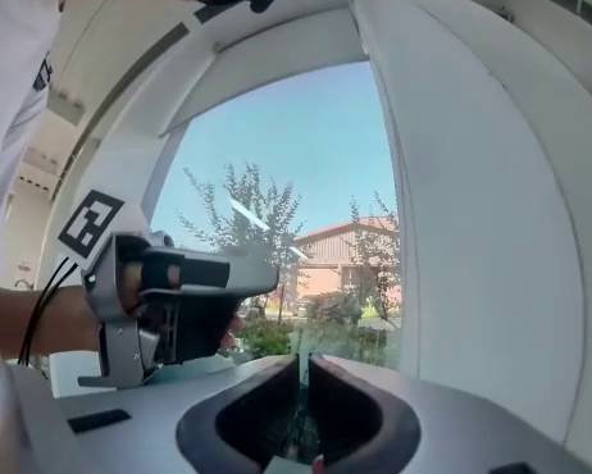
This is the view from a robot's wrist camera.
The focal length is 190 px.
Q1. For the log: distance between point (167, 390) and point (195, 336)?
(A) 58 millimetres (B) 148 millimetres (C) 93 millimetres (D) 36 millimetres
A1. (C) 93 millimetres

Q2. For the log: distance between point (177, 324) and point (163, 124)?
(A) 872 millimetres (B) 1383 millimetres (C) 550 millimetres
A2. (A) 872 millimetres

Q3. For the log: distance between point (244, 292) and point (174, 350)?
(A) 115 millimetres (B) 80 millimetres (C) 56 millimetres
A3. (B) 80 millimetres

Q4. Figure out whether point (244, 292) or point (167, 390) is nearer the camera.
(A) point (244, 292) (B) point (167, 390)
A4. (B) point (167, 390)

